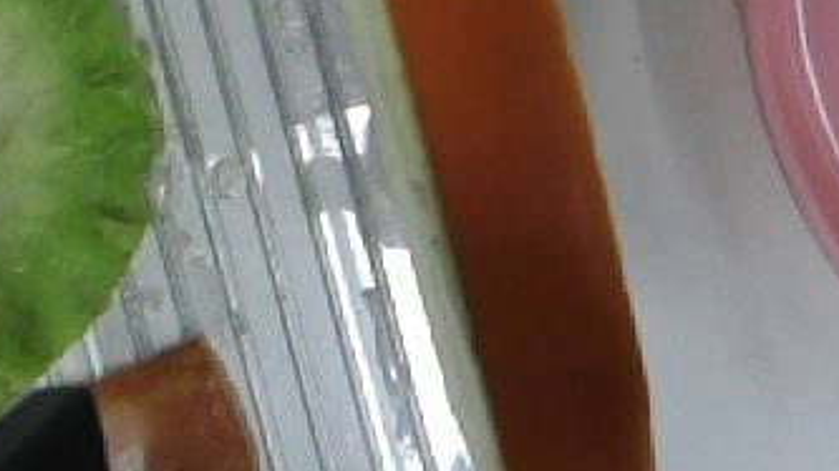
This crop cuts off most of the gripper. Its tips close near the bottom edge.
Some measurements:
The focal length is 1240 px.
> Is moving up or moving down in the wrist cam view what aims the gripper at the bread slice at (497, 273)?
up
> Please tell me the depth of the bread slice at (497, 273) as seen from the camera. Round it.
13 cm
